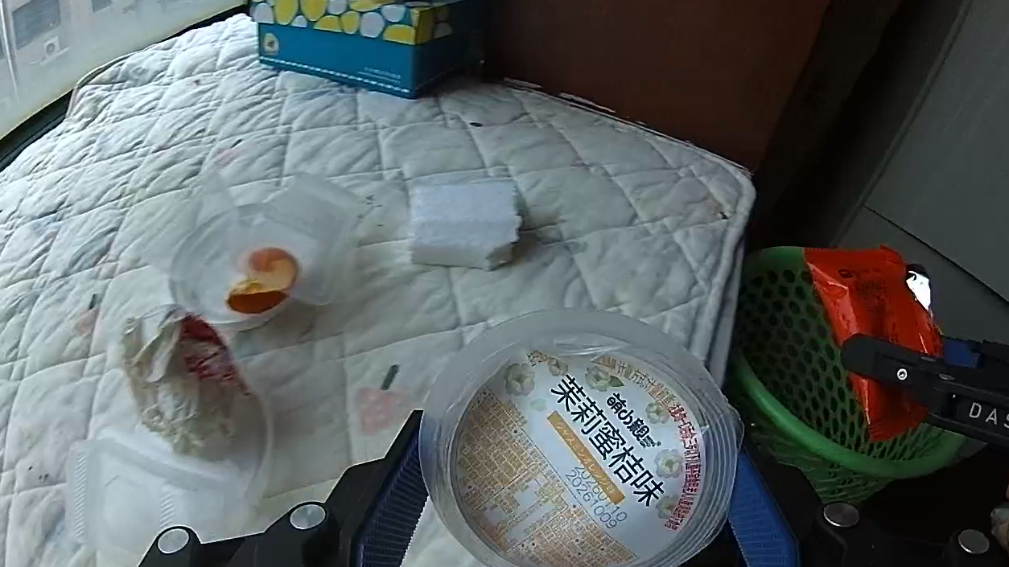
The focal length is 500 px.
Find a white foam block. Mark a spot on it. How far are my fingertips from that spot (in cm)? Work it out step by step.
Where the fingertips would meet: pixel (568, 422), depth ≈ 13.1 cm
White foam block: pixel (463, 225), depth ≈ 27.4 cm
Ahead = object depth - fingertip depth = 27.4 - 13.1 = 14.3 cm
Right of the fingertips ≈ -6.0 cm
Down from the fingertips ≈ -7.3 cm
Total distance = √(ahead² + right² + down²) = √(14.3² + (-6.0)² + (-7.3)²) = 17.1 cm
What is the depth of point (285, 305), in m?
0.221
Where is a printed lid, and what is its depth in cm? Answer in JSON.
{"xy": [584, 450], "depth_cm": 10.2}
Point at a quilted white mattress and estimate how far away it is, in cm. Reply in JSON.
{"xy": [572, 165], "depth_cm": 38.2}
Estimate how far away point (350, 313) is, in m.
0.246
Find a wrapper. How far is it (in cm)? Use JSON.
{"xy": [870, 310], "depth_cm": 22.7}
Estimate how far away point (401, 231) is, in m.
0.295
